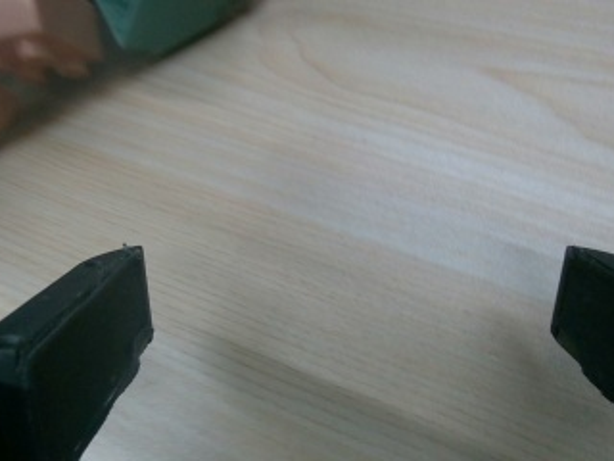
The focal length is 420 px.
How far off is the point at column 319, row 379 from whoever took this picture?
about 10.6 centimeters
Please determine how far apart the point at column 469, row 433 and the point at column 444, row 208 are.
about 5.9 centimeters
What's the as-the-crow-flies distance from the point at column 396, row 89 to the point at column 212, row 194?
about 6.9 centimeters
